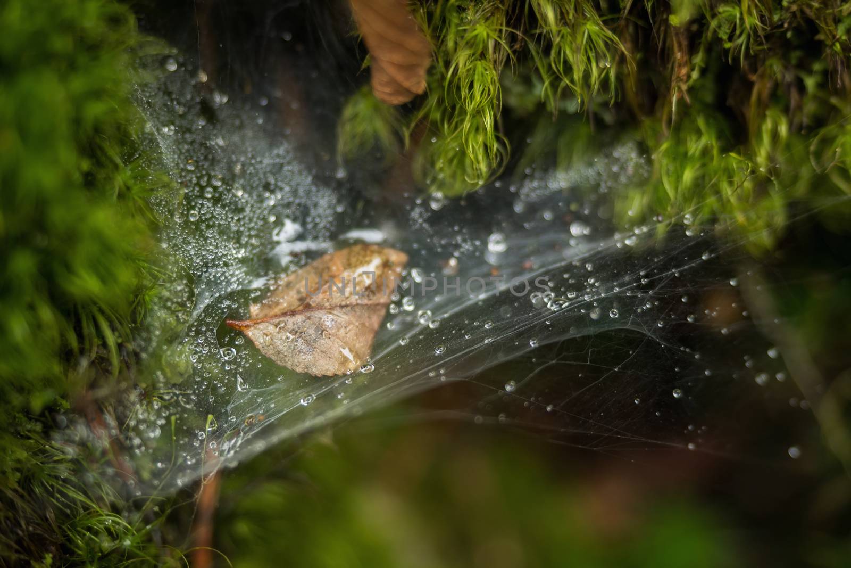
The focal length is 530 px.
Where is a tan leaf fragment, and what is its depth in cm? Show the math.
Pixel: (327, 311)
Edges: (264, 353), (407, 255)
Size in the image = √((407 - 264)² + (353 - 255)²) = 173 px
Real size ≈ 2.5 cm
Depth = focal length × real size / size in the image = 530 × 2.5 / 173 = 7.7 cm
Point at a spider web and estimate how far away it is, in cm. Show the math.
Pixel: (462, 345)
Edges: (166, 268), (774, 350)
Size in the image = √((774 - 166)² + (350 - 268)²) = 614 px
Real size ≈ 9.5 cm
Depth = focal length × real size / size in the image = 530 × 9.5 / 614 = 8.2 cm
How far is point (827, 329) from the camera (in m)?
0.089
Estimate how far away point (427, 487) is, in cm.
10.7
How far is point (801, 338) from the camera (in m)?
0.089
